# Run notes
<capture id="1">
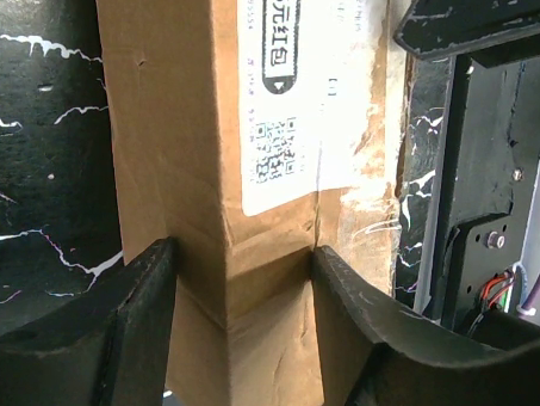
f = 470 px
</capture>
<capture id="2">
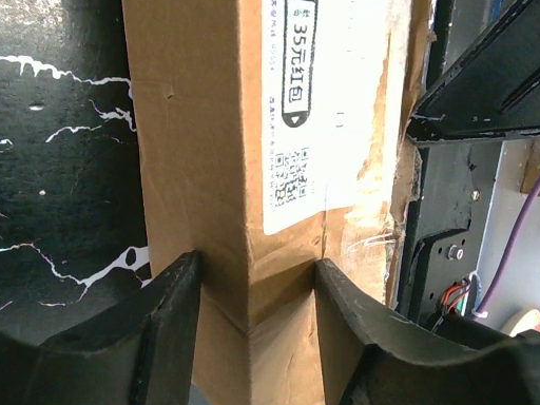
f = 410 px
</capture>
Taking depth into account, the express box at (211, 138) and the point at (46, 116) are 6.5 cm apart.
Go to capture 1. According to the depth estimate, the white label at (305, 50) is 11.9 cm from the camera.
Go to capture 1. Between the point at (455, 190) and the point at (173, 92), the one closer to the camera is the point at (173, 92).
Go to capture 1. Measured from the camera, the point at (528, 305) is 43.4 cm away.
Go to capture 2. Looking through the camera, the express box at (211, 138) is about 11.5 cm away.
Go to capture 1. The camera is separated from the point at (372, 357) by 7.9 cm.
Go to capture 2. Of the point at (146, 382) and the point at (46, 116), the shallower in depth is the point at (146, 382).
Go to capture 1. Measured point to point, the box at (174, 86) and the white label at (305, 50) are 3.5 cm apart.
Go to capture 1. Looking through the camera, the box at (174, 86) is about 11.5 cm away.
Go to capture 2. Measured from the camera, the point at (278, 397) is 14.2 cm away.
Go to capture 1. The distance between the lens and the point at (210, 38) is 10.0 cm.
